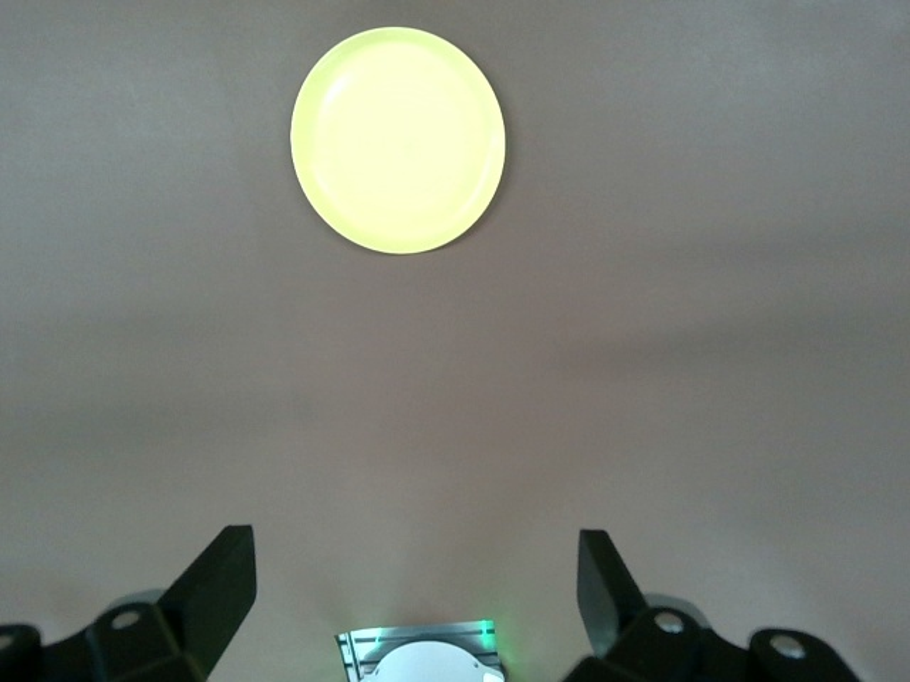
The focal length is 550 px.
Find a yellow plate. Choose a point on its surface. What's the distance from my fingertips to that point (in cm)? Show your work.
Where the fingertips would meet: pixel (422, 543), depth ~ 16.4 cm
Yellow plate: pixel (395, 121), depth ~ 47.7 cm
Ahead = object depth - fingertip depth = 47.7 - 16.4 = 31.3 cm
Right of the fingertips ~ -4.4 cm
Down from the fingertips ~ -25.3 cm
Straight-line distance = sqrt(ahead**2 + right**2 + down**2) = sqrt(31.3**2 + (-4.4)**2 + (-25.3)**2) = 40.5 cm
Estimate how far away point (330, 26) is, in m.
0.457
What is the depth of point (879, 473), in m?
0.584
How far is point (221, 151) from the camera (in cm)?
48.9
